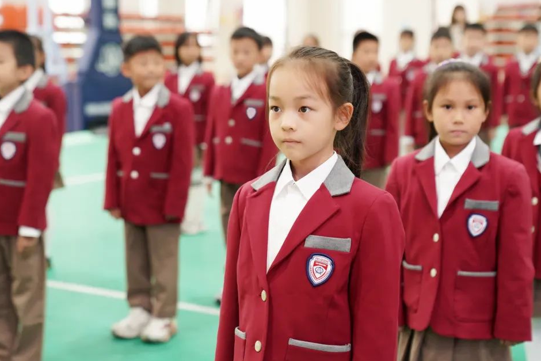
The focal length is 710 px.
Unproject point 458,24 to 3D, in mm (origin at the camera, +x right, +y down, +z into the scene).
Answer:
(2842, -2359, 10711)

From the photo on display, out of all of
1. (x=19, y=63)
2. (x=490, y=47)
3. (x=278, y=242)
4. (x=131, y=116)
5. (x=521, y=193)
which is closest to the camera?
(x=278, y=242)

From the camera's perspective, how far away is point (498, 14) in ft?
50.6

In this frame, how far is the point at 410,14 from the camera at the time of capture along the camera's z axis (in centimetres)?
1599

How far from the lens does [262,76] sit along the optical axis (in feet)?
13.6

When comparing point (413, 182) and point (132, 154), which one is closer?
point (413, 182)

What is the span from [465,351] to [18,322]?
1.98m

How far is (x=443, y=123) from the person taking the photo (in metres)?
2.21

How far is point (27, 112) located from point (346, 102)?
1.84 metres

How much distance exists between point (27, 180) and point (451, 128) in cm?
175

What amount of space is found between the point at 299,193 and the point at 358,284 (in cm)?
24

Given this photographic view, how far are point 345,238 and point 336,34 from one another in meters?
16.8

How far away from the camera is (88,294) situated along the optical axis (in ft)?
14.3

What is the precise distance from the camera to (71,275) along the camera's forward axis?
472 centimetres

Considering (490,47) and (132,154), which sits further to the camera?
(490,47)

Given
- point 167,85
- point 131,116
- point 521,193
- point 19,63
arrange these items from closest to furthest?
point 521,193, point 19,63, point 131,116, point 167,85

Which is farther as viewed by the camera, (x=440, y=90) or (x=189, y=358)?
(x=189, y=358)

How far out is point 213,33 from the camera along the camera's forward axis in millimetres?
16735

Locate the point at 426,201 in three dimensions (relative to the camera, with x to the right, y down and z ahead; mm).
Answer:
(489, 67, 2221)

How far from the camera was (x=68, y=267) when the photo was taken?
4.89 meters

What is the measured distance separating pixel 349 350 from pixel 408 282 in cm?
76

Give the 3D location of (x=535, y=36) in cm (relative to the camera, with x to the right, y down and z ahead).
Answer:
(292, -159, 781)

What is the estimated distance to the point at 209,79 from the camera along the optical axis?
227 inches
